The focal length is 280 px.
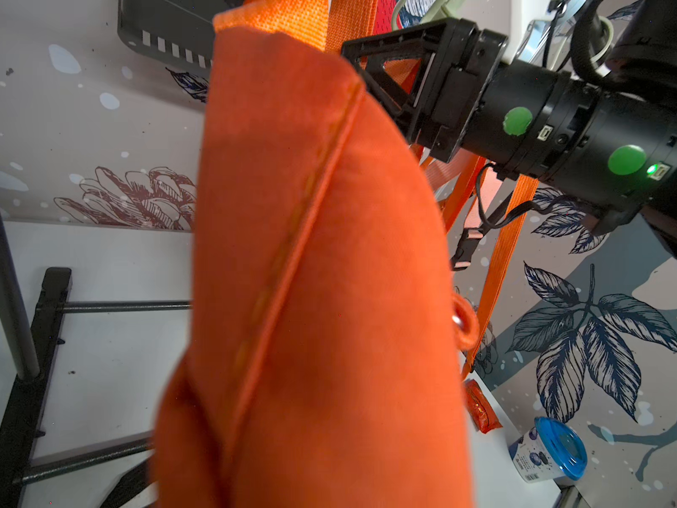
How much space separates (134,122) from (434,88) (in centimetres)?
51.4

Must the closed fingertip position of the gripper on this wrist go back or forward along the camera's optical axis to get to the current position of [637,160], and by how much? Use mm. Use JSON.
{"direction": "forward", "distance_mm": 50}

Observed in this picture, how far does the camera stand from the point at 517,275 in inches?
27.96

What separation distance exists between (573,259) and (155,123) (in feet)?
2.836

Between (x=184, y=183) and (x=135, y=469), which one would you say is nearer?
(x=135, y=469)

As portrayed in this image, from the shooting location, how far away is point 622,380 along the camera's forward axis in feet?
1.836

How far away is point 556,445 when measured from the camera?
1.774 ft

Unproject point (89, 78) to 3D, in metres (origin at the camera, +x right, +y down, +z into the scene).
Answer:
(-0.360, -0.237, 0.412)

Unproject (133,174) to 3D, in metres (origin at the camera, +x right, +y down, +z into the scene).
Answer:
(-0.372, -0.136, 0.521)

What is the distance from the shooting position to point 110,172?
1.650 ft

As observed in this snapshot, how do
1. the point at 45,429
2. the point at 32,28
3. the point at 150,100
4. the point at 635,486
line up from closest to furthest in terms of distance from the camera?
the point at 45,429
the point at 32,28
the point at 150,100
the point at 635,486

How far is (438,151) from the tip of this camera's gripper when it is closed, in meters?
0.144

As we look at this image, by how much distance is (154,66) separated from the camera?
1.435 feet

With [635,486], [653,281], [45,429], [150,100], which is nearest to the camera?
[45,429]

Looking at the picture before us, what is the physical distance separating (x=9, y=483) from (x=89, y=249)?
316 mm

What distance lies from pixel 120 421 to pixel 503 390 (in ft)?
2.685

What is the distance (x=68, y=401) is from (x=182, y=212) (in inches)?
14.43

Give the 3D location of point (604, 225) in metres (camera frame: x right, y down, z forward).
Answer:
(0.162, -0.016, 0.171)

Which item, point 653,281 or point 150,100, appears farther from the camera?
point 653,281

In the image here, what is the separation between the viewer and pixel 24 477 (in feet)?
0.901

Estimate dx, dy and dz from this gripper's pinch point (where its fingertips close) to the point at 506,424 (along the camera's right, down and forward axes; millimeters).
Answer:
(390, 322, 567)

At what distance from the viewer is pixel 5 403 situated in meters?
0.314

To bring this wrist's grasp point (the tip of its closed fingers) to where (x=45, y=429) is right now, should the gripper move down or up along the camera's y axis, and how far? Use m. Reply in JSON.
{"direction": "down", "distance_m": 0.129}

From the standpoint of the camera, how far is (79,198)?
0.506 m

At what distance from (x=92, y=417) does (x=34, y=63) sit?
0.433 m

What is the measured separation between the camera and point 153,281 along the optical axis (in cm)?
49.3

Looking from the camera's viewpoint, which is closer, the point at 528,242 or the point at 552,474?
the point at 552,474
